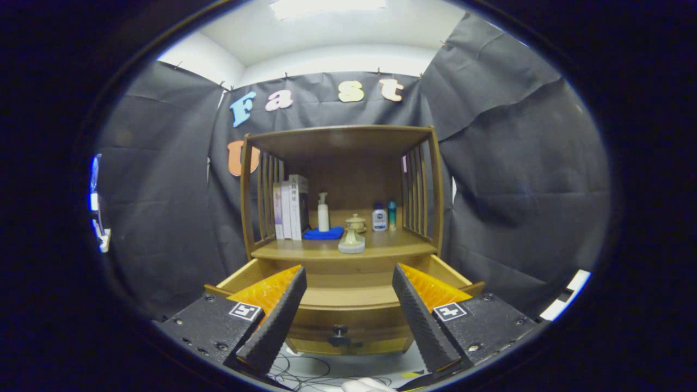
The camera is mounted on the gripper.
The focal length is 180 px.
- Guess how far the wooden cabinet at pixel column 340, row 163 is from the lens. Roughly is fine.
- 775 mm
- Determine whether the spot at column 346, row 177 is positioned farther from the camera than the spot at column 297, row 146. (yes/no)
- yes
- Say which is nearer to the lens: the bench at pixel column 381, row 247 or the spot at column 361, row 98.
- the bench at pixel column 381, row 247
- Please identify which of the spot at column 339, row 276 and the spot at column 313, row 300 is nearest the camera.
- the spot at column 313, row 300
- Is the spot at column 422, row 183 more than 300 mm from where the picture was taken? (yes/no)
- yes
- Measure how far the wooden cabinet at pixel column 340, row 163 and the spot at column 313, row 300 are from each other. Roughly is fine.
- 635 mm
